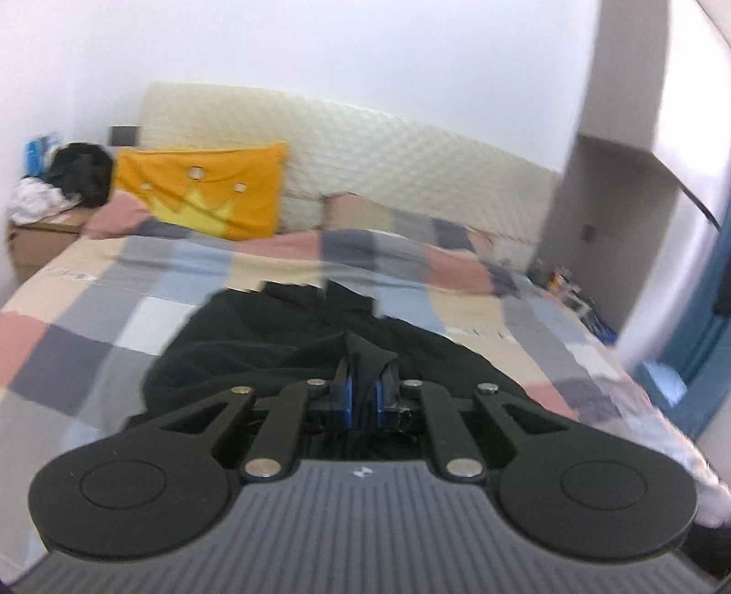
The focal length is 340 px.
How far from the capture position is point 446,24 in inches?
40.29

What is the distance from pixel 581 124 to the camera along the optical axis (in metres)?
1.178

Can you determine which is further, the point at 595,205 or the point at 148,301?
the point at 595,205

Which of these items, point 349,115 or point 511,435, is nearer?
point 511,435

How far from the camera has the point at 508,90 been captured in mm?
1173

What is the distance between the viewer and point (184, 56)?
0.927 meters

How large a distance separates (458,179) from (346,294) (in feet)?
2.557

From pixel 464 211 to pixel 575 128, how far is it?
72.3 centimetres

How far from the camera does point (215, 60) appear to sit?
3.161 feet

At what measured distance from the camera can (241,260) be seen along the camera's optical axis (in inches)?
33.36

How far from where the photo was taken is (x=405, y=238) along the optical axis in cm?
104.9

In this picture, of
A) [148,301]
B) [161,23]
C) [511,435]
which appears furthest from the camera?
[161,23]

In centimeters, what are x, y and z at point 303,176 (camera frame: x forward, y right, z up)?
(113.9, -19.9, 37.7)

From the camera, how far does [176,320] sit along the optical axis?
1.940ft

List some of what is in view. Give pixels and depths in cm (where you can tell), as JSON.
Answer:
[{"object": "quilted headboard", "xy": [366, 156], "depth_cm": 116.2}, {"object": "black padded jacket", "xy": [256, 338]}, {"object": "checked bed cover", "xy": [91, 293], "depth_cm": 57.0}, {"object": "orange crown pillow", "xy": [206, 188], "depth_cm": 96.4}]

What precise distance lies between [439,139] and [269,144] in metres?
0.610

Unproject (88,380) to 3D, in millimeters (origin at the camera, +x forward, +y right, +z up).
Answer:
(391, -424, -148)

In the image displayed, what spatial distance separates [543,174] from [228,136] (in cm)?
126.9
